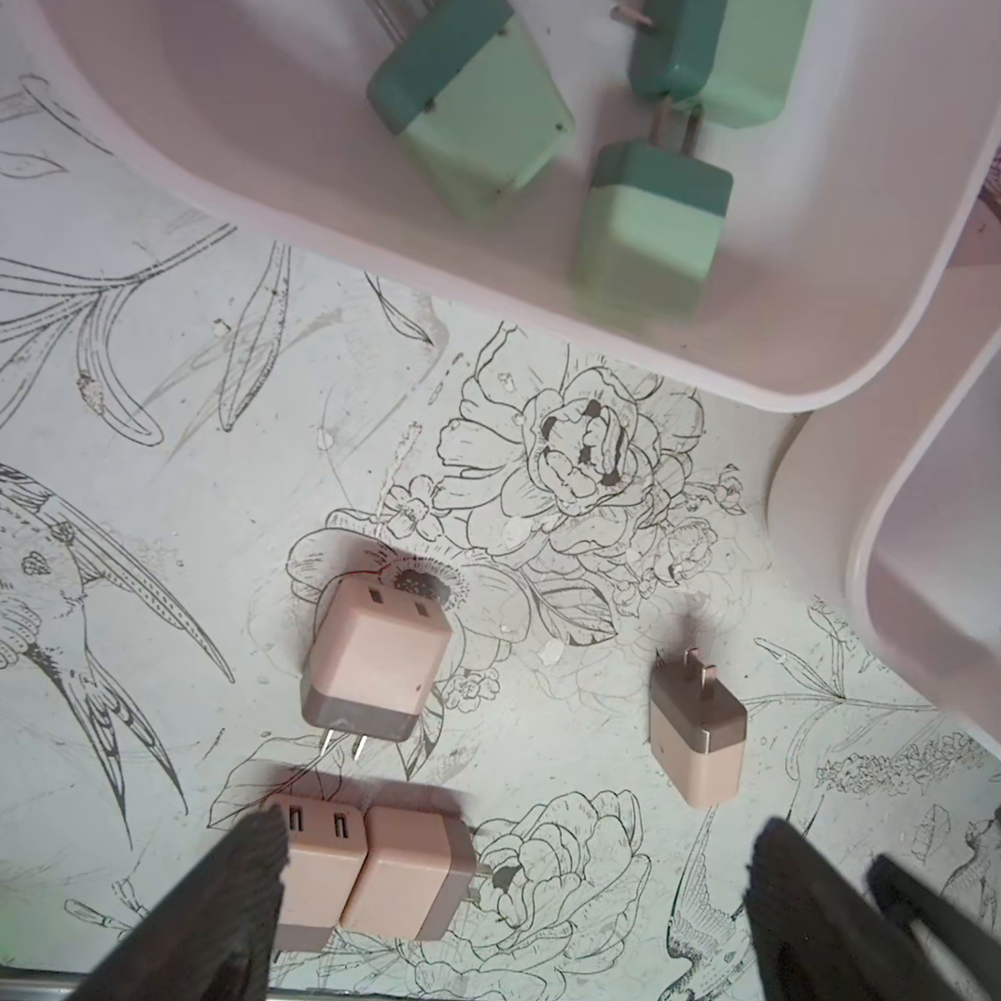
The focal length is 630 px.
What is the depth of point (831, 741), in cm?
35.5
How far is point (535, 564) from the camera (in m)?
0.256
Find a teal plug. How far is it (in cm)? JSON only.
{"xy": [728, 1], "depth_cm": 18.4}
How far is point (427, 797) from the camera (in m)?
0.273
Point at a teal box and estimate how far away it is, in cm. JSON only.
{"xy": [659, 195], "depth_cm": 19.4}
